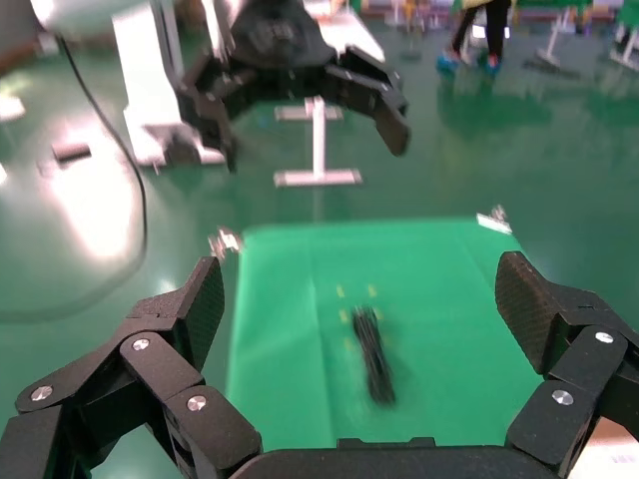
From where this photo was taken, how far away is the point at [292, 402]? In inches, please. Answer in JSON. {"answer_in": 22.4}
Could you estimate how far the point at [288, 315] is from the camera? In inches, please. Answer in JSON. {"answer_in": 26.9}
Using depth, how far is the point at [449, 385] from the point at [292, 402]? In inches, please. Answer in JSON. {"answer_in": 8.6}
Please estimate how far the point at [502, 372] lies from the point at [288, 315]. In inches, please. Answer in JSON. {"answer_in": 12.9}
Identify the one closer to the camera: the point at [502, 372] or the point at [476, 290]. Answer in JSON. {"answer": "point at [502, 372]"}
